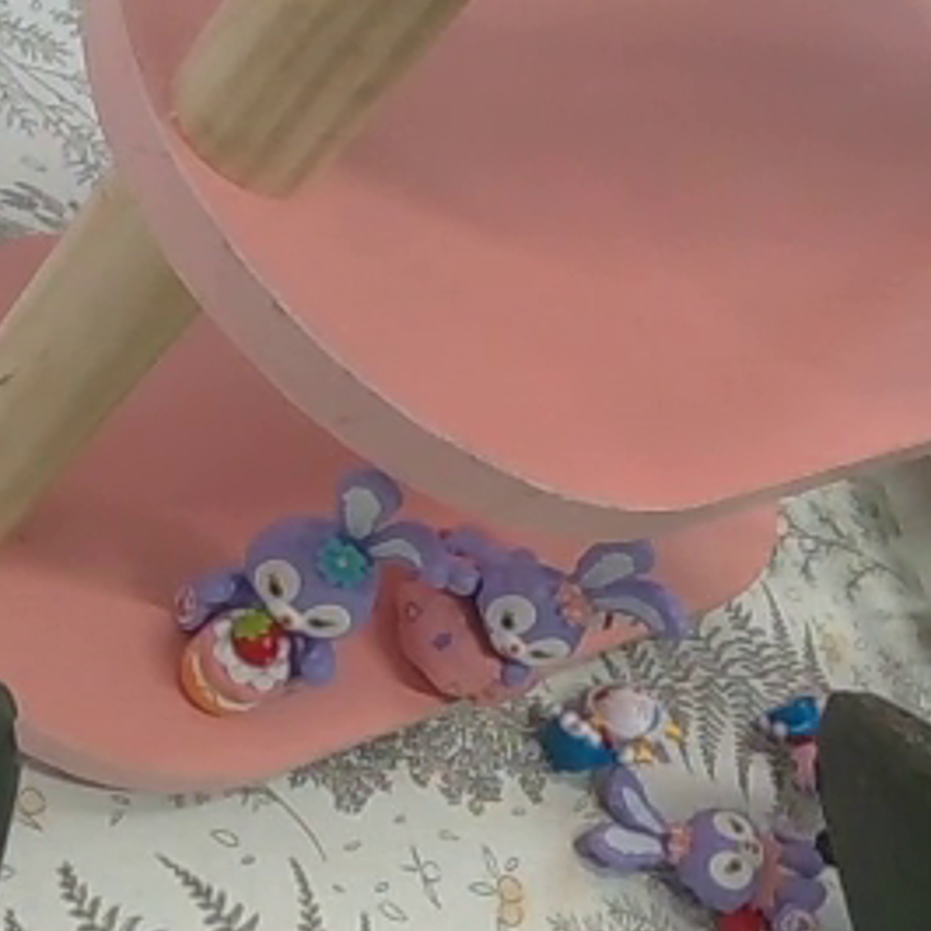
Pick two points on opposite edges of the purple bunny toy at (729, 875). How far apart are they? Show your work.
Actual span ≈ 8.8 cm
Edges: (603, 823), (820, 912)
Span in the image = sqrt((820 - 603)^2 + (912 - 823)^2) = 235 px
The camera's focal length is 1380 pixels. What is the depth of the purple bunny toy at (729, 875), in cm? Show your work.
Depth = focal length * actual span / span in the image = 1380 * 8.8 / 235 = 51.7 cm
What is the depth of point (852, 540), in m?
0.668
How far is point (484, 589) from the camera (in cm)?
40.3
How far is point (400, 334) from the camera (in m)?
0.240
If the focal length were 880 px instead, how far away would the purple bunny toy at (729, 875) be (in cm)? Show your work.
Depth = focal length * actual span / span in the image = 880 * 8.8 / 235 = 33.0 cm
